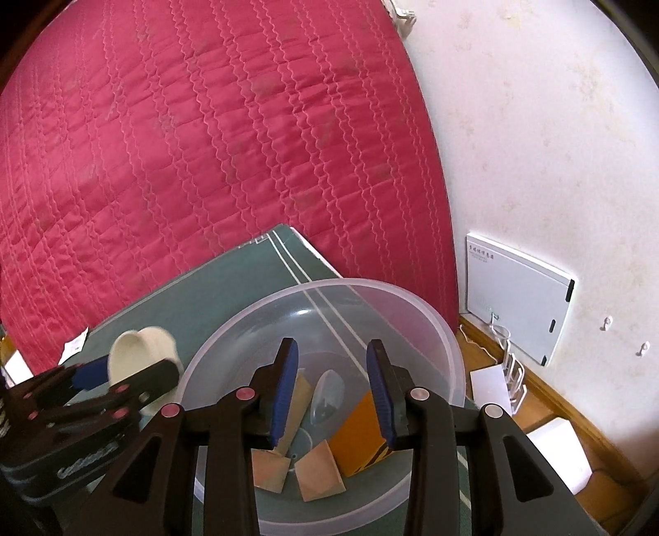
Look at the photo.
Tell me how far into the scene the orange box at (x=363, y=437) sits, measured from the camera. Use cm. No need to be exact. 12 cm.
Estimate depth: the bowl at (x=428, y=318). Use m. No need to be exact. 0.17 m.
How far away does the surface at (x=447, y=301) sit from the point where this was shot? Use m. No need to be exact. 0.89 m.
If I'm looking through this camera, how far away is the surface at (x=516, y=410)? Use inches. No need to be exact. 24 in.
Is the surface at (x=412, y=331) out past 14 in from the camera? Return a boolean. False
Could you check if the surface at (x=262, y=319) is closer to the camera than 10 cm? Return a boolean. False
